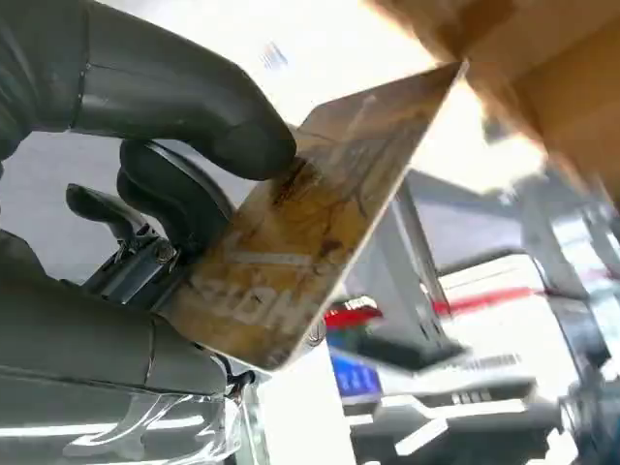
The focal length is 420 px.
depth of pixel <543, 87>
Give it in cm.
About 17.0 centimeters.

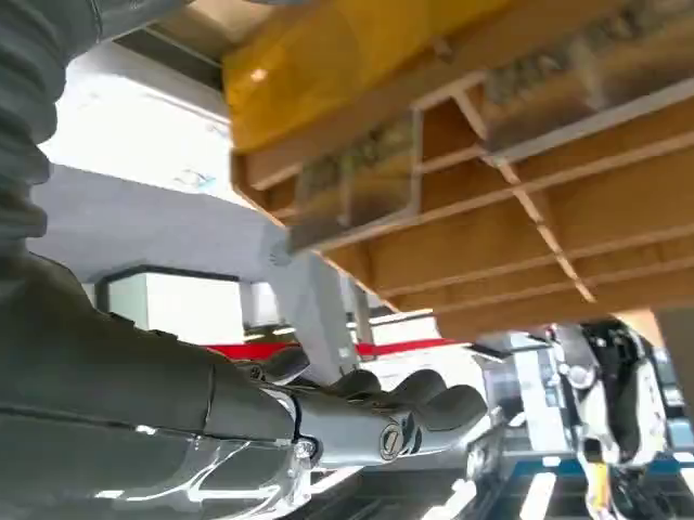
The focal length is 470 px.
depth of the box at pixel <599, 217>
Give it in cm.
About 20.2 centimeters.

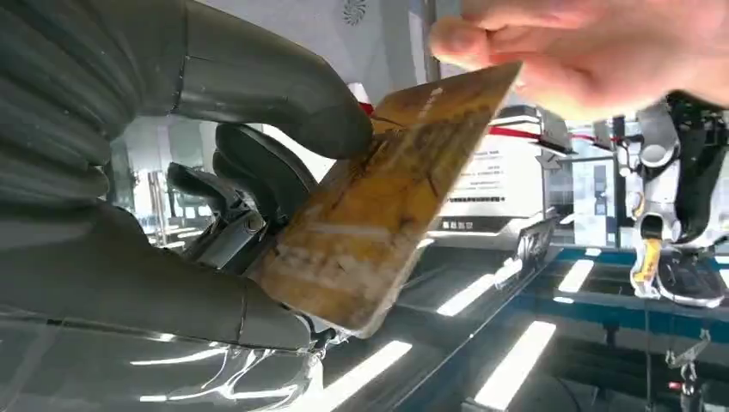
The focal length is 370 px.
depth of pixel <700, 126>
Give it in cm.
About 141.8 centimeters.

